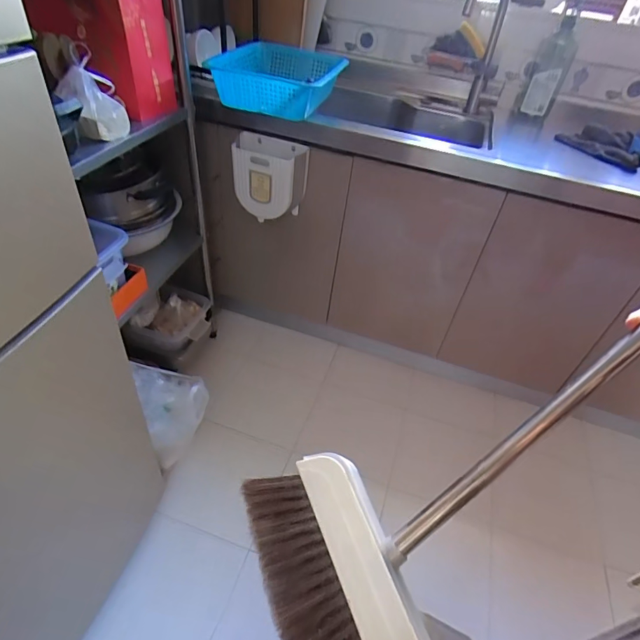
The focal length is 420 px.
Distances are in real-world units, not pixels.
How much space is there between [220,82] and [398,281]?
1638 millimetres

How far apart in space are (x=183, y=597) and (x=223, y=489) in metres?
0.248

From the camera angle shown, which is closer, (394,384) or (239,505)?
(239,505)

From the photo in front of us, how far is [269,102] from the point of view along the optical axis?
0.973 meters

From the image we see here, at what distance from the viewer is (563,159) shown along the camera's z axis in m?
1.066

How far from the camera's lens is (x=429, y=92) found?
1.317 metres

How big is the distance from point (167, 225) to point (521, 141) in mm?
1021

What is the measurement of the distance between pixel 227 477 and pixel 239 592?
0.872ft

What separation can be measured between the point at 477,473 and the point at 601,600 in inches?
38.00

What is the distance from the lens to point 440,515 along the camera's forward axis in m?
0.405

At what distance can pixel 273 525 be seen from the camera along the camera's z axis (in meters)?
0.441

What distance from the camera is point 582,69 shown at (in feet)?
3.971

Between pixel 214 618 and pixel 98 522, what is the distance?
13.68 inches

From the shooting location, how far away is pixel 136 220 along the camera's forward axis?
3.487 feet

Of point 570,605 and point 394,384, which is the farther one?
point 394,384

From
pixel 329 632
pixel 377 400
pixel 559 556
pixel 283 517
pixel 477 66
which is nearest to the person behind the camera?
pixel 329 632

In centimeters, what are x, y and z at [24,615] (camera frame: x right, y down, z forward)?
(-59.4, 59.6, 84.7)

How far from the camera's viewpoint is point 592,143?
3.636 ft

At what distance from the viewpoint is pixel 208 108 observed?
1.039 metres

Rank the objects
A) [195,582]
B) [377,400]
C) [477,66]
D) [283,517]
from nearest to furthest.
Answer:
[283,517], [195,582], [477,66], [377,400]

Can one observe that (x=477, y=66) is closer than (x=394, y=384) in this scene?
Yes

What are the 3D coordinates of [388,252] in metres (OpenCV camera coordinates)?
(0.371, -0.367, 2.284)

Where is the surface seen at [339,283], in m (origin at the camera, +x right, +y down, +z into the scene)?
(0.106, -0.203, 2.324)
